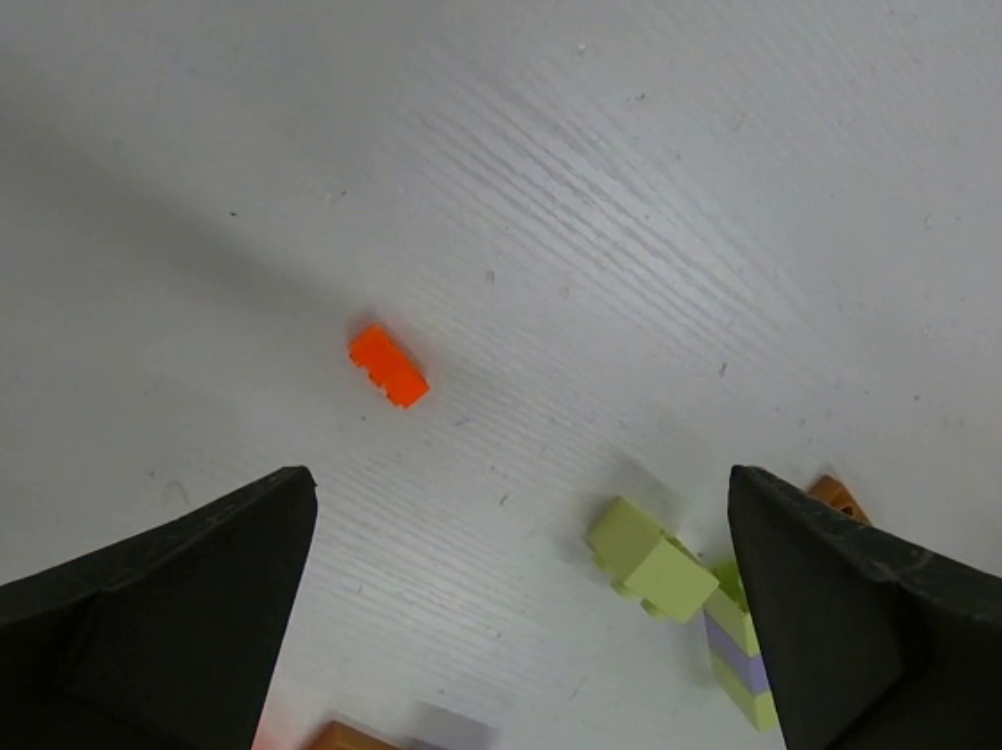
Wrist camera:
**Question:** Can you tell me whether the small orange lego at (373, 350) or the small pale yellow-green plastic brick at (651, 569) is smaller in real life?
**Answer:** The small orange lego

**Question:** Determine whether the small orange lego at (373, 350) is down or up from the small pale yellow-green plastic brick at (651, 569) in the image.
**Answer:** Up

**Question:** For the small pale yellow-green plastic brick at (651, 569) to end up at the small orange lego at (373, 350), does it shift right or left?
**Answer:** Left

